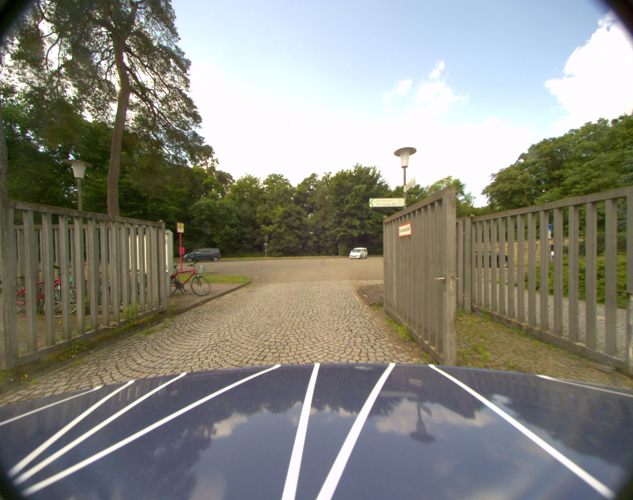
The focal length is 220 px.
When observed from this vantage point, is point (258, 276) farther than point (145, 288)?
Yes

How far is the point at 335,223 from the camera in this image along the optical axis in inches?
1902

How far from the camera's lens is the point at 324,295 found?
813 cm

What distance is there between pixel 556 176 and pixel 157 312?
52194 mm

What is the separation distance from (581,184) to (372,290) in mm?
34053

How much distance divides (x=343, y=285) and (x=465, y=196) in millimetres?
65416

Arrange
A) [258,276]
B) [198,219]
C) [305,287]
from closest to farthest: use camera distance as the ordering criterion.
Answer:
[305,287] → [258,276] → [198,219]

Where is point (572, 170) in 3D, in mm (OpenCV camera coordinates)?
(35606, -11419, 31133)

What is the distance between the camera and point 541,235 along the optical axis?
11.4 feet

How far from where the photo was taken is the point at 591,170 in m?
24.9

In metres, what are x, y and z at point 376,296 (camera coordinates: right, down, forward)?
(1.88, 1.41, 7.04)

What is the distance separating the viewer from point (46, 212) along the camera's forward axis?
1122 inches

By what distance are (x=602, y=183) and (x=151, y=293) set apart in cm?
3866

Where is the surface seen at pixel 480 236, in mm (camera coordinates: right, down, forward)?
(3512, -351, 4806)

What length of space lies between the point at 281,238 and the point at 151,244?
131 ft

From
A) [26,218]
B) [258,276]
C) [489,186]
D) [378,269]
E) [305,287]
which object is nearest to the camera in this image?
[26,218]

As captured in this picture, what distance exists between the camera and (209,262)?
30.3m

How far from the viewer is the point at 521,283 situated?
383cm

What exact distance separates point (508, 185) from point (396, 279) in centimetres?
4528

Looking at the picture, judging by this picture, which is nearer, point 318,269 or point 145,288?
point 145,288

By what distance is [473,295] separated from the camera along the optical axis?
16.4 feet

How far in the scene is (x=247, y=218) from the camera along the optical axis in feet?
154

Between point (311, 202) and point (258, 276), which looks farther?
point (311, 202)
